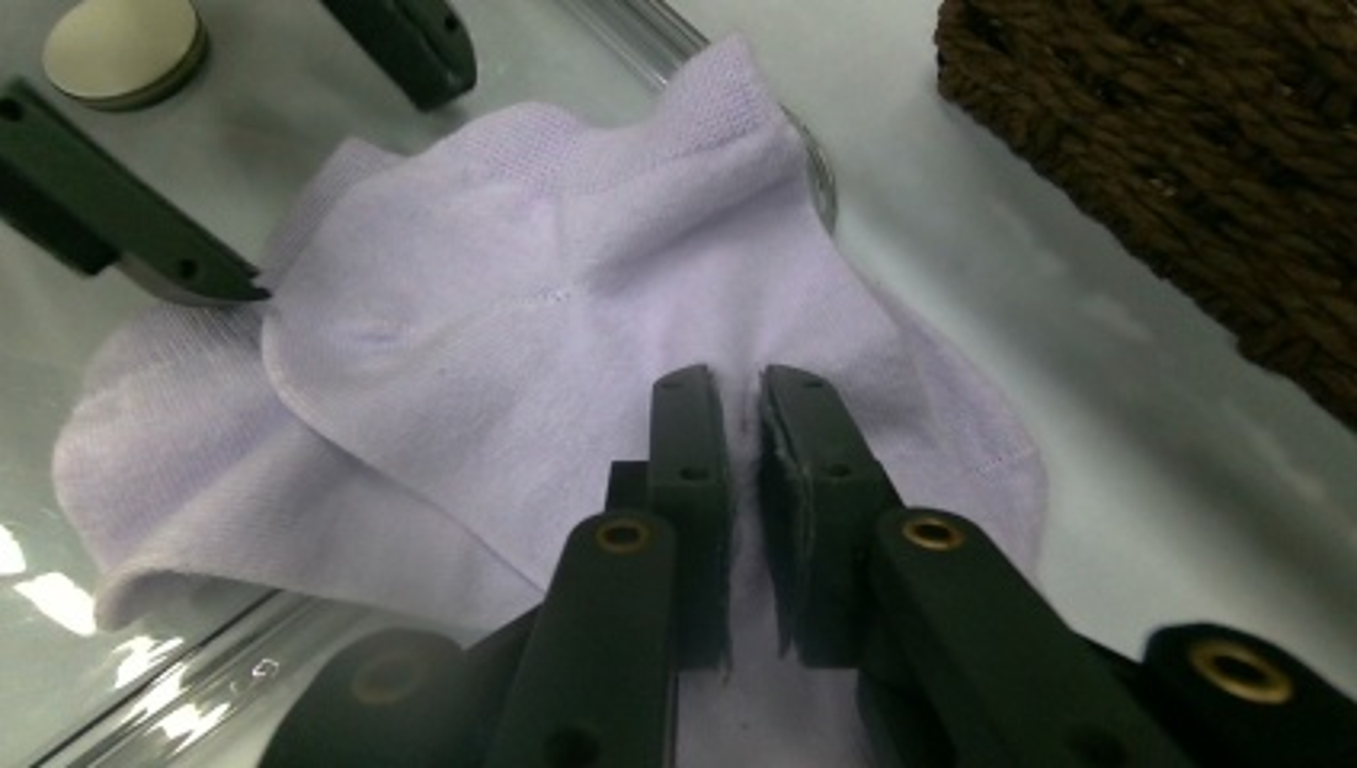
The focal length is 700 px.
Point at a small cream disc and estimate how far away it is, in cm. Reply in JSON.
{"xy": [126, 52], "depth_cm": 16.0}
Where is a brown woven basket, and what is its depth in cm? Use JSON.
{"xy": [1169, 104], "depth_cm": 10.9}
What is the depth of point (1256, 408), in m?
0.119
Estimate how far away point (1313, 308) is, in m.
0.107
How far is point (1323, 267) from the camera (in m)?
0.103
